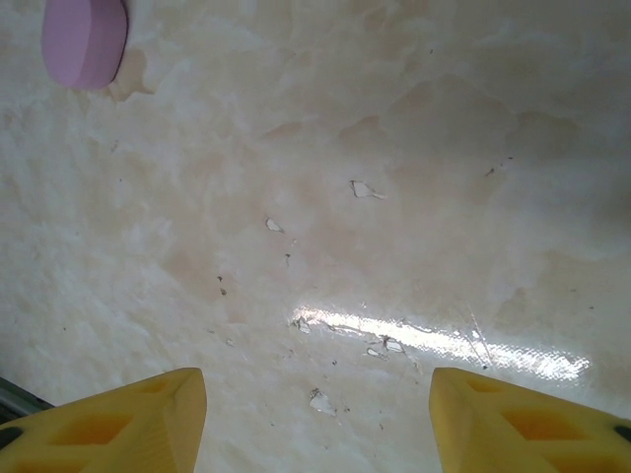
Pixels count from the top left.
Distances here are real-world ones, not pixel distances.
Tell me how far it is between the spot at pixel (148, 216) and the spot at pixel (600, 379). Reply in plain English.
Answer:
The segment joining the spot at pixel (148, 216) and the spot at pixel (600, 379) has a length of 24.1 cm.
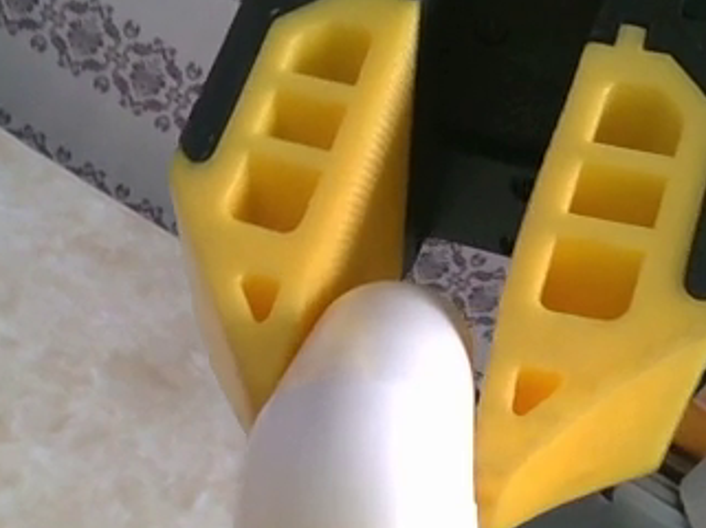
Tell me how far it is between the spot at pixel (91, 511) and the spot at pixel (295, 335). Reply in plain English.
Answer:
The segment joining the spot at pixel (91, 511) and the spot at pixel (295, 335) has a length of 40.7 cm.
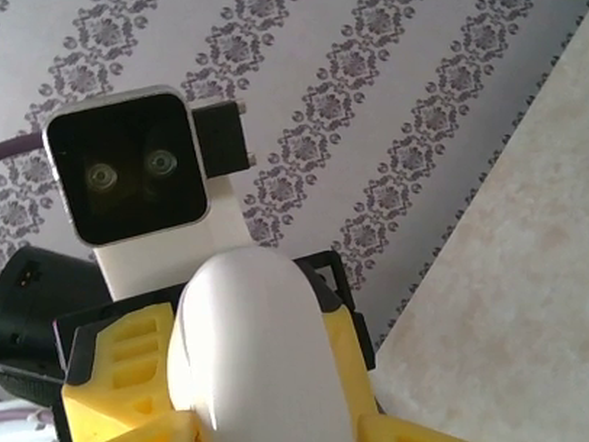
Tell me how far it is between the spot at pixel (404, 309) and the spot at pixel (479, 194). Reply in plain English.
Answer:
The segment joining the spot at pixel (404, 309) and the spot at pixel (479, 194) has a length of 17.1 cm.
